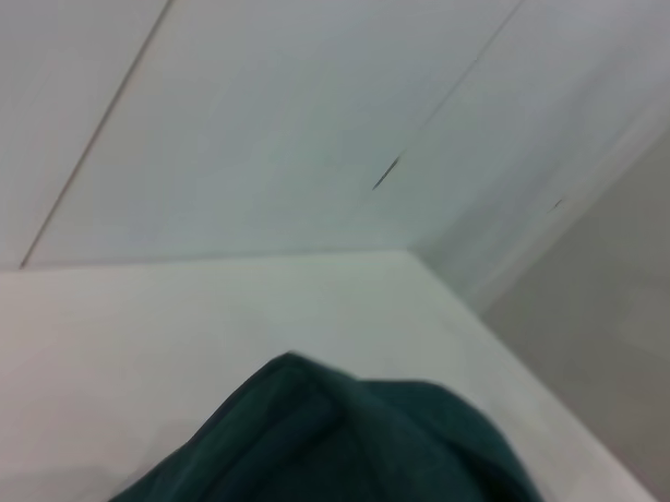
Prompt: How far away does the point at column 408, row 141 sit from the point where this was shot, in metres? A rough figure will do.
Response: about 0.71m

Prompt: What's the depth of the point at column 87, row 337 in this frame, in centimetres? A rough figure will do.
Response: about 46cm

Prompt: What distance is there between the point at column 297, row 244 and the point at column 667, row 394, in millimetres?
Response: about 1263mm

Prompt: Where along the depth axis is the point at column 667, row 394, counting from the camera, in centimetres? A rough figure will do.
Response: about 161cm

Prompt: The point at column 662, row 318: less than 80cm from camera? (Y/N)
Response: N

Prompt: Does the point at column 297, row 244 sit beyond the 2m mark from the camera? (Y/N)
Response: N

